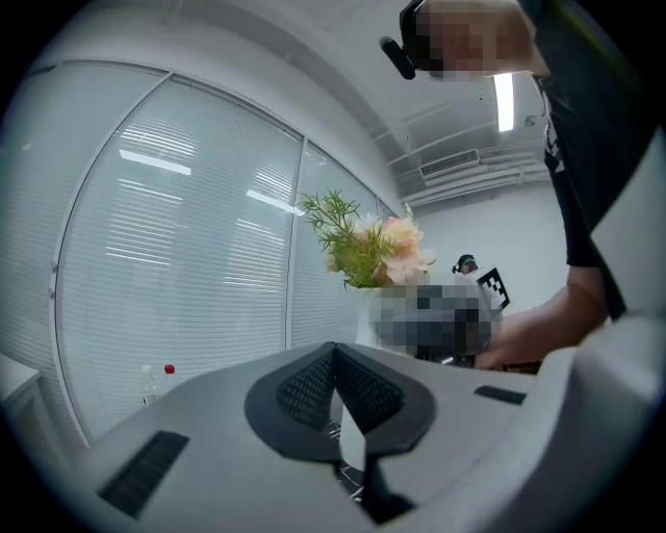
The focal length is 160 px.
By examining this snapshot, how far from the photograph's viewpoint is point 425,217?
240.9cm

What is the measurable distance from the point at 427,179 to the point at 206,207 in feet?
8.560

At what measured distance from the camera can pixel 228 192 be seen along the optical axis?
2.149ft

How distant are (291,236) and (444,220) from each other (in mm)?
2495

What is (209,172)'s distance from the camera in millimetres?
584

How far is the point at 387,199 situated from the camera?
201.1 centimetres

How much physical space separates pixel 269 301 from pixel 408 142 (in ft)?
8.819

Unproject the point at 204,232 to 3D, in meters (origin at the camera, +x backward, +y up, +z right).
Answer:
(-0.572, 0.149, -0.572)

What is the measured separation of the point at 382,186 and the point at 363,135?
808 millimetres

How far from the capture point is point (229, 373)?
63 millimetres

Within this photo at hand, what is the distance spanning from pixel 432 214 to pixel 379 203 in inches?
47.40

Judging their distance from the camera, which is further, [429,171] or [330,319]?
[429,171]

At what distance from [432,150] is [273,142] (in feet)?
7.963

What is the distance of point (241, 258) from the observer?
2.256 ft

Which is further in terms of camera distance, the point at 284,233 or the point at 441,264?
the point at 441,264

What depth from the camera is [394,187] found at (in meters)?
2.317

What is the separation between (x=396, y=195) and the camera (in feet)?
7.690

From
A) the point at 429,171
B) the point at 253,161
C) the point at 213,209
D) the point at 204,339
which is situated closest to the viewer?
the point at 204,339

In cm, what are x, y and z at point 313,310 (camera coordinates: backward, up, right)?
(-95.1, -27.7, -12.6)

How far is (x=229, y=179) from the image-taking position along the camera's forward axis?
65.7 centimetres

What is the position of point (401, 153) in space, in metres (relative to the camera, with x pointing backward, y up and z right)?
(-2.144, 1.861, 1.105)

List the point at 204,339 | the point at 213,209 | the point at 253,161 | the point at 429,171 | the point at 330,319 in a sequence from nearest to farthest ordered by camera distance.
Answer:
the point at 204,339 < the point at 213,209 < the point at 253,161 < the point at 330,319 < the point at 429,171

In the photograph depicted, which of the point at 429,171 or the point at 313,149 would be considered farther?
the point at 429,171
